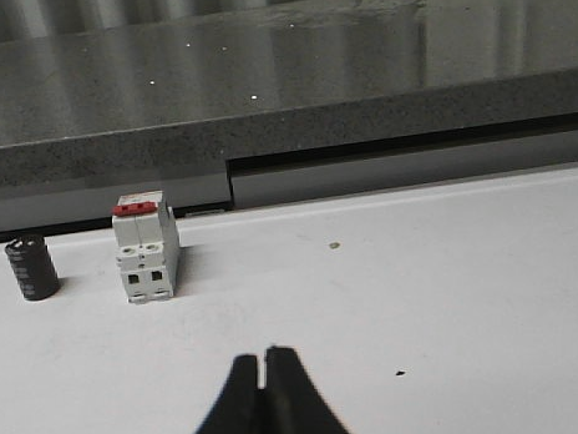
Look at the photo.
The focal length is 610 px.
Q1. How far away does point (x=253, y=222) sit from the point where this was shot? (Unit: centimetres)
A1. About 56.5 centimetres

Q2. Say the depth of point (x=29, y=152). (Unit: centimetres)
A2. About 53.4 centimetres

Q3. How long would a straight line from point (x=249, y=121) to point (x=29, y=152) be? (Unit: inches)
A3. About 7.7 inches

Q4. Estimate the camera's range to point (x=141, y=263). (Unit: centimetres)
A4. About 45.2 centimetres

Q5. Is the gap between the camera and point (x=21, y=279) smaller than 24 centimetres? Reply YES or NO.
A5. NO

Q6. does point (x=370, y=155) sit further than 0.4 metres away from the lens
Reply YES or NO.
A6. YES

